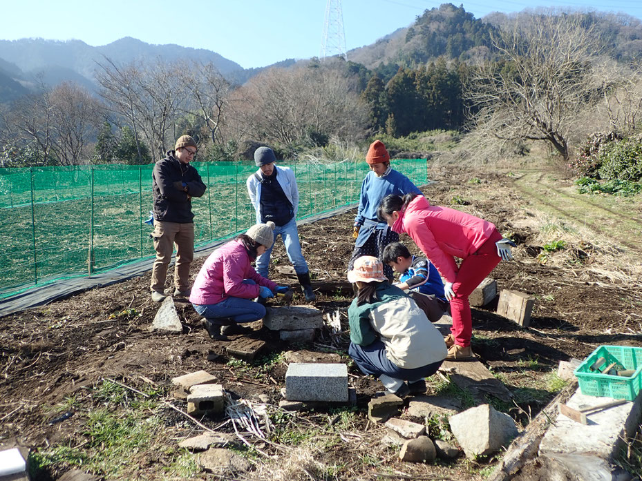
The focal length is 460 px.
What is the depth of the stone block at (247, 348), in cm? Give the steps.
Opposite edges: (225, 347), (261, 351)
Physical span ~ 30.2 cm
Span in pixels = sqrt((261 - 225)**2 + (351 - 347)**2) = 36 px
Distance = focal length * physical span / span in pixels = 460 * 30.2 / 36 = 385.9 cm
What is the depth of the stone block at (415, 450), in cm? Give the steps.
Opposite edges: (399, 452), (436, 452)
Physical span ~ 21.2 cm
Span in pixels = 436 - 399 = 37 px
Distance = focal length * physical span / span in pixels = 460 * 21.2 / 37 = 263.6 cm
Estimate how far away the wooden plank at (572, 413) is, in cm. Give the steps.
Opposite edges: (558, 407), (587, 420)
Physical span ~ 18.0 cm
Span in pixels = sqrt((587 - 558)**2 + (420 - 407)**2) = 32 px
Distance = focal length * physical span / span in pixels = 460 * 18.0 / 32 = 258.8 cm
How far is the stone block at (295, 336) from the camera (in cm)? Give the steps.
Opposite edges: (279, 337), (315, 335)
Physical span ~ 32.5 cm
Span in pixels = sqrt((315 - 279)**2 + (337 - 335)**2) = 36 px
Distance = focal length * physical span / span in pixels = 460 * 32.5 / 36 = 415.3 cm
